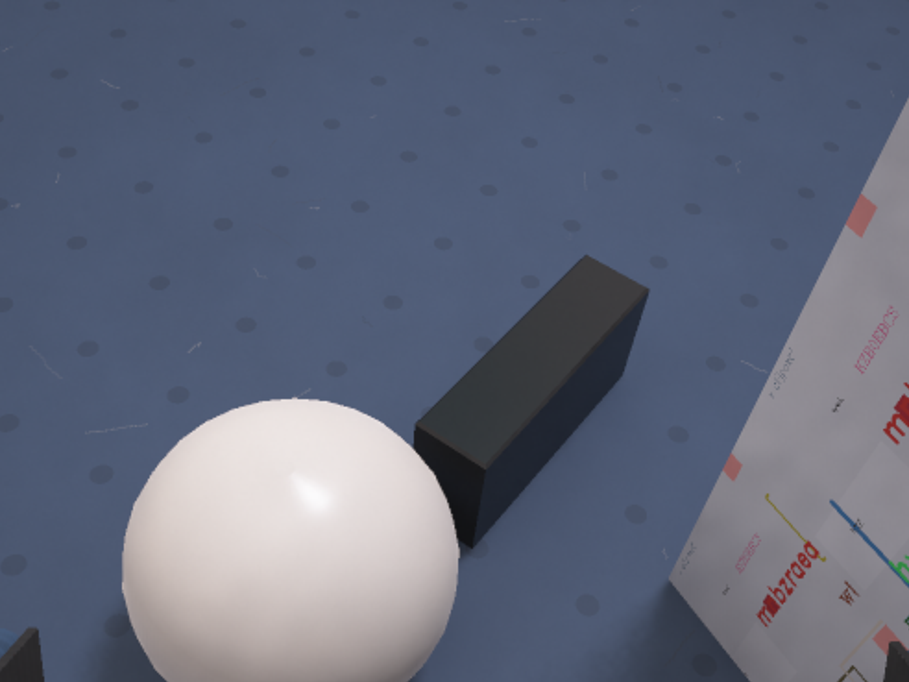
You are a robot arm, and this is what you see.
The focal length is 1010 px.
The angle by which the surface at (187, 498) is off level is 35 deg.
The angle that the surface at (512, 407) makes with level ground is 0 deg.
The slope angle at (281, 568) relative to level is 35 deg.
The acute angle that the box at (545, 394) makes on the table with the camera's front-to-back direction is 32 deg.
